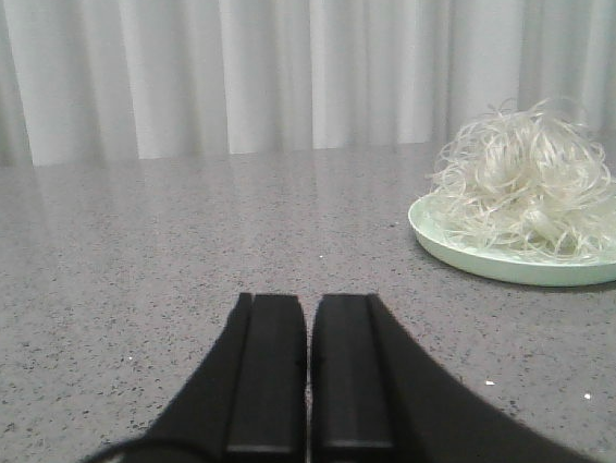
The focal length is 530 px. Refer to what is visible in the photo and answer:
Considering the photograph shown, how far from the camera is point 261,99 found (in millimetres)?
774

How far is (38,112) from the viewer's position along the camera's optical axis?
2.494 ft

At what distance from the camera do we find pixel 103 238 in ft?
1.605

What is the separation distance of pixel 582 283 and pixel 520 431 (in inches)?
12.36

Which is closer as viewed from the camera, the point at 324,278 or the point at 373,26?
the point at 324,278

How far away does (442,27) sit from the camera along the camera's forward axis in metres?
0.763

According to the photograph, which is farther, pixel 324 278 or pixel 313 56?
pixel 313 56

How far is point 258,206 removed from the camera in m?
0.551

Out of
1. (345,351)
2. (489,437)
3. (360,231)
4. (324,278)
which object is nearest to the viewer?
(489,437)

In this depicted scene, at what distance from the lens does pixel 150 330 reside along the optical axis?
33.3 centimetres

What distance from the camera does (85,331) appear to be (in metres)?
0.337

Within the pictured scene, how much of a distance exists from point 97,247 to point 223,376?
1.380 ft

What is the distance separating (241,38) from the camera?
735 mm

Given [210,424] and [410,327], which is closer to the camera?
[210,424]

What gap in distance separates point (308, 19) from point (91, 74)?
12.52 inches

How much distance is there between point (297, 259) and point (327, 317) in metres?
0.312

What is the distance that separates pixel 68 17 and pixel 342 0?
377mm

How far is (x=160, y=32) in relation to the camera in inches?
28.81

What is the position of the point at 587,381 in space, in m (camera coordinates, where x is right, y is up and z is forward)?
(0.136, -0.073, 0.265)

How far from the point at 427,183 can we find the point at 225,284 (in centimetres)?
29.4

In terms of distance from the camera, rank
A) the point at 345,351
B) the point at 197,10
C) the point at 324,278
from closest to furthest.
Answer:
the point at 345,351
the point at 324,278
the point at 197,10

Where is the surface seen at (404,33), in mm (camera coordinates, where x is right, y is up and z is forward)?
(136, 279, 742)

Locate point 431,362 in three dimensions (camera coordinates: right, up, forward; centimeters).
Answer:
(2.0, -2.1, 8.7)
